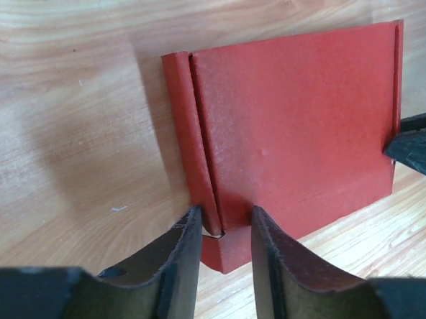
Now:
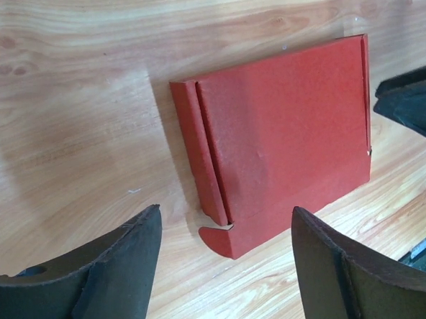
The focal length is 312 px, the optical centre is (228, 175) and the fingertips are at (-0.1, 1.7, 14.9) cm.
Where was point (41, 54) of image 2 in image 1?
out of view
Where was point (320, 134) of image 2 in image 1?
[341, 136]
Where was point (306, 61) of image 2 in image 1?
[328, 44]
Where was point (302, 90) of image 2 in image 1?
[321, 79]
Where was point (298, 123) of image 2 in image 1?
[313, 118]
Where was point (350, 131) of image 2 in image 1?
[374, 134]
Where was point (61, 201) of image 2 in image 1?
[32, 223]
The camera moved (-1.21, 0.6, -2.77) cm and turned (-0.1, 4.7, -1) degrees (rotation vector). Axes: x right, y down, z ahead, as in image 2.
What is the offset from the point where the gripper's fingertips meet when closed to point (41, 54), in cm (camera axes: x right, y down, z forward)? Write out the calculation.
Same point in image 1: out of view, so can't triangulate
Estimated depth: about 13.1 cm
Right of the camera: about -8.0 cm
Down from the camera: about -5.2 cm
Offset = (right, down, depth) - fingertips = (-8.0, -5.2, 13.1) - (-0.1, 1.7, 14.9) = (-7.9, -6.9, -1.8) cm
If I closed now, would that point be between the fingertips? no
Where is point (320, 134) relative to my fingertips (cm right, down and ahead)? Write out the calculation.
Same point in image 1: (341, 136)
Lens distortion: small
With the camera's turn undone = (341, 136) rotated by (0.1, -4.7, 1) degrees = (313, 138)
Parallax in x = 313 - 320 = -7 px, too small to triangulate
Estimated depth: about 19.3 cm
Right of the camera = (x - centre x) * depth / focal length = (320 - 228) * 19.3 / 312 = 5.7 cm
Down from the camera = (y - centre y) * depth / focal length = (134 - 175) * 19.3 / 312 = -2.5 cm
Offset = (right, down, depth) - fingertips = (5.7, -2.5, 19.3) - (-0.1, 1.7, 14.9) = (5.8, -4.2, 4.4) cm
If I closed now, would that point be between the fingertips? no
